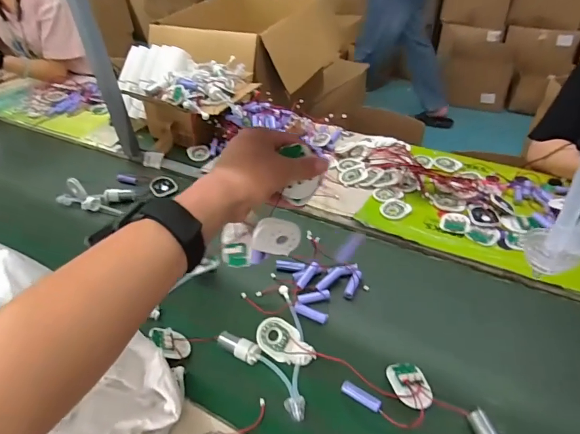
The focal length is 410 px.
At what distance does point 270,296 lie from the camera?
64.1 cm

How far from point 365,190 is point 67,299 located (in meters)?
0.684

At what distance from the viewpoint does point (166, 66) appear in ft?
3.695

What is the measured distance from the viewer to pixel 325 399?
504 millimetres

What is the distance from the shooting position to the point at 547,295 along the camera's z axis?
623 millimetres

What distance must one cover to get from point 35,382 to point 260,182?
220mm

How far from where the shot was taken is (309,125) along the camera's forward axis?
103.3 cm

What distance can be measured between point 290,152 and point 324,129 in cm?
63.7

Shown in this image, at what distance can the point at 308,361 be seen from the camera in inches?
20.84

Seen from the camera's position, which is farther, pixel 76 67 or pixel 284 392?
pixel 76 67

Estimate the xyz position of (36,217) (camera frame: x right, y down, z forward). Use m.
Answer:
(-0.533, 0.000, 0.851)

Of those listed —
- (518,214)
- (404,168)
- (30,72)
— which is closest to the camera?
(518,214)

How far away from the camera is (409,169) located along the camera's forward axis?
84.4 cm

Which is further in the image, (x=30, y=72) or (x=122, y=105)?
(x=30, y=72)

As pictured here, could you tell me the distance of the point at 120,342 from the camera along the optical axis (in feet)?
0.922

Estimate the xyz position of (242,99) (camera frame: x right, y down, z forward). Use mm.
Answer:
(-117, -293, 1010)

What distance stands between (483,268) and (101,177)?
0.895 meters

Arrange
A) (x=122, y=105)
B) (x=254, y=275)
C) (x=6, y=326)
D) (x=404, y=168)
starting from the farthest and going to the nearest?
(x=122, y=105), (x=404, y=168), (x=254, y=275), (x=6, y=326)

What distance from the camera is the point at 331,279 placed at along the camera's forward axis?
65.0 cm

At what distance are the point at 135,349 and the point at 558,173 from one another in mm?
877

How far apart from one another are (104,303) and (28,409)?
6.8 centimetres

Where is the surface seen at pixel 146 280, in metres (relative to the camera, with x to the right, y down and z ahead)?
(-0.101, 0.045, 0.284)

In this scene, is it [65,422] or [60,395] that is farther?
[65,422]
